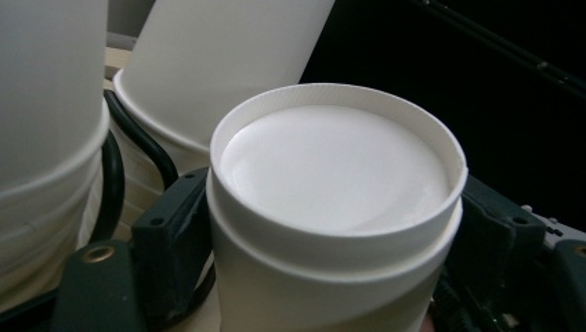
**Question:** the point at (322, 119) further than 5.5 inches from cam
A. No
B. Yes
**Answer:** A. No

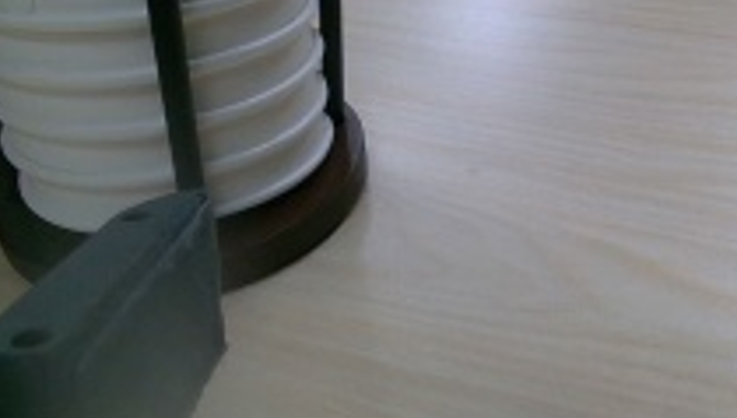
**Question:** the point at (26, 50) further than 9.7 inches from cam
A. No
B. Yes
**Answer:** A. No

